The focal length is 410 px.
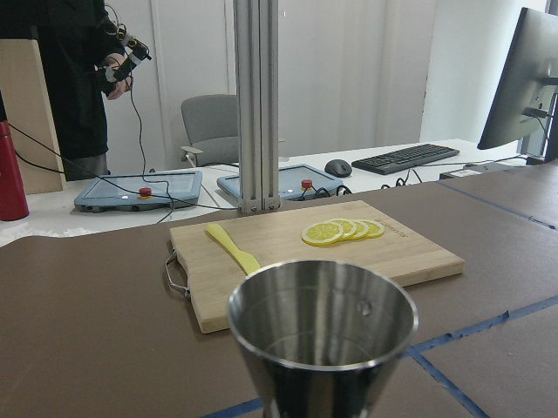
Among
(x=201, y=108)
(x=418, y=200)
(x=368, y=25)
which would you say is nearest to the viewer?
(x=418, y=200)

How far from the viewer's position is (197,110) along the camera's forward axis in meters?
2.278

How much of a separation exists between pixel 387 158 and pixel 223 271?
1.051 m

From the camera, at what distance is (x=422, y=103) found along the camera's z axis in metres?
2.354

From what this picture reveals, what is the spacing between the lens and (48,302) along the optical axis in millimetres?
451

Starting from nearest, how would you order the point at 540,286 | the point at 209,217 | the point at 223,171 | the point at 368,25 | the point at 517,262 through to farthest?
the point at 540,286 < the point at 517,262 < the point at 209,217 < the point at 223,171 < the point at 368,25

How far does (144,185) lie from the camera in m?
1.076

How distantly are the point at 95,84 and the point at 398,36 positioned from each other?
181.1cm

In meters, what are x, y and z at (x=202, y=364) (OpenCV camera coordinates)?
(-0.069, 0.137, 0.361)

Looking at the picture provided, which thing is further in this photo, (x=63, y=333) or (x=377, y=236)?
(x=377, y=236)

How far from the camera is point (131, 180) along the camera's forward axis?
1.111m

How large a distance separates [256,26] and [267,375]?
0.527 meters

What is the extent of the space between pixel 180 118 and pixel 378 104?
1266 millimetres

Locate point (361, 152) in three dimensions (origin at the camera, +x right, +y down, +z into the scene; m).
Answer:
(0.310, -0.222, 1.535)

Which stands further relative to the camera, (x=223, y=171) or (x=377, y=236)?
(x=223, y=171)

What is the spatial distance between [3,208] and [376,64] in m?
2.289

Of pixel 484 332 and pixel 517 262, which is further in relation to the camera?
pixel 517 262

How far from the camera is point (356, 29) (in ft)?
8.788

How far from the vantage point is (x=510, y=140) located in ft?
3.600

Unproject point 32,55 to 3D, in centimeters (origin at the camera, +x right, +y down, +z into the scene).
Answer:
(-61.7, -39.1, 100.9)

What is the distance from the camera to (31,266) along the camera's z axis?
525 mm

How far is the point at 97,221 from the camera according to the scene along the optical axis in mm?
922

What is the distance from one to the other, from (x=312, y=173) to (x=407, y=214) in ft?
1.681
